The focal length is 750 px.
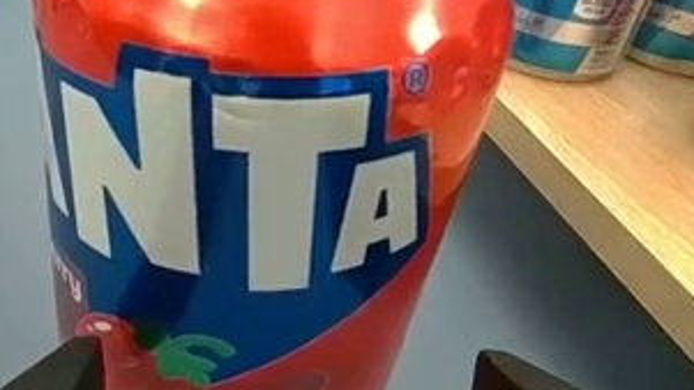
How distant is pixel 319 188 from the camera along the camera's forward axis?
92 millimetres

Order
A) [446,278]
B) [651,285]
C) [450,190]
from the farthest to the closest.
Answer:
[446,278] → [651,285] → [450,190]

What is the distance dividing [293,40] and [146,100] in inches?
0.73

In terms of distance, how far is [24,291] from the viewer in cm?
18.5

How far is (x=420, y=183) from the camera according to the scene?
0.101 m

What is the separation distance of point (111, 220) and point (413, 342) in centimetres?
12.3

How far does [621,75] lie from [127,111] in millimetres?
209

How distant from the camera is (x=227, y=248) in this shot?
95mm

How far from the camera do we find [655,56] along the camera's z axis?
26.6 cm

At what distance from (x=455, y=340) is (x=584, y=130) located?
70mm

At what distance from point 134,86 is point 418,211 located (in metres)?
0.041

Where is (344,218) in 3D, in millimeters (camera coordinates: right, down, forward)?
(-1, 3, 96)

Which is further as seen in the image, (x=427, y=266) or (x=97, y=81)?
(x=427, y=266)

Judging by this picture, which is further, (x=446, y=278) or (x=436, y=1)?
(x=446, y=278)

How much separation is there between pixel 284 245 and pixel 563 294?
15.5 centimetres

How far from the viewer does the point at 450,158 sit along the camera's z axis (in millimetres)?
103

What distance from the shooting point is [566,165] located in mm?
208

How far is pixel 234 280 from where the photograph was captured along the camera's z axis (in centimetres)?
9.7

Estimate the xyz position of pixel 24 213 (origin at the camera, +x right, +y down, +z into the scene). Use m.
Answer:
(-0.096, 0.005, 0.210)

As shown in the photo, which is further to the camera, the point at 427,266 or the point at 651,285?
the point at 651,285

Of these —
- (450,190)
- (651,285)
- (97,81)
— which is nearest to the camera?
(97,81)

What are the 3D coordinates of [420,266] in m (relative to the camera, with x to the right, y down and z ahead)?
(0.010, 0.011, 0.114)

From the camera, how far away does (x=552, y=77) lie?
0.248 metres
